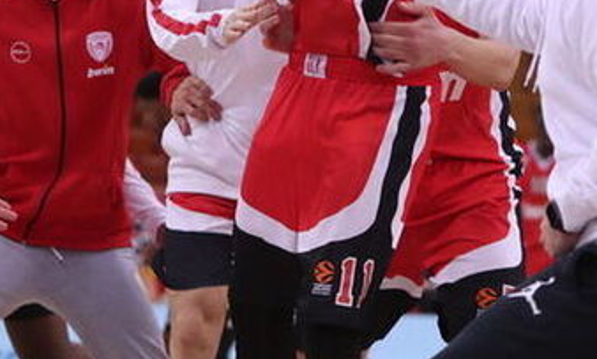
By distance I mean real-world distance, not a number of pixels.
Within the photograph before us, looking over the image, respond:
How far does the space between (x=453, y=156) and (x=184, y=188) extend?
3.87 feet

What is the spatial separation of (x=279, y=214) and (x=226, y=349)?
24.6ft

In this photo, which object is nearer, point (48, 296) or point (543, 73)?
point (543, 73)

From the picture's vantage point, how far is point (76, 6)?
8.16 m

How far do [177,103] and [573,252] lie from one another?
2.97 meters

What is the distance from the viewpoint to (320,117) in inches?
259

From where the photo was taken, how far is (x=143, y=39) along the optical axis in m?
8.23

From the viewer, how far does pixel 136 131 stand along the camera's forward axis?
2266cm

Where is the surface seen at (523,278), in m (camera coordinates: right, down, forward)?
(0.75, 0.33, 7.32)

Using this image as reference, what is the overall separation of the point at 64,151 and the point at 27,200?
0.24 meters

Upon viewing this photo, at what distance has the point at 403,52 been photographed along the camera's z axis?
615 centimetres

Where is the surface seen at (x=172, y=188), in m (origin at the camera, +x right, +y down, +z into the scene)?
(-0.47, 0.03, 8.08)

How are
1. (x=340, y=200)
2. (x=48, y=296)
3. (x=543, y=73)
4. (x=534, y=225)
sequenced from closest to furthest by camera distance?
(x=543, y=73), (x=340, y=200), (x=48, y=296), (x=534, y=225)

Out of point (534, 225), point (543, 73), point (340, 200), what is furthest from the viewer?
point (534, 225)

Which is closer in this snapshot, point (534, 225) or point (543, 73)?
point (543, 73)

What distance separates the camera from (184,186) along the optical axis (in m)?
7.98

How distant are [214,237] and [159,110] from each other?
1513cm

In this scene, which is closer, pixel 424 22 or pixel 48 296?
pixel 424 22

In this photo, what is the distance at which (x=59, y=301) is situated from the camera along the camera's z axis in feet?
25.7

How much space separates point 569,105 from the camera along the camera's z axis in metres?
5.34

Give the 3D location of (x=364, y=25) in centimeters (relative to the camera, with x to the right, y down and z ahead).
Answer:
(20, -46, 653)

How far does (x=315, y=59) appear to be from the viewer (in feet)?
21.8

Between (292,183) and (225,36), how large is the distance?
603 millimetres
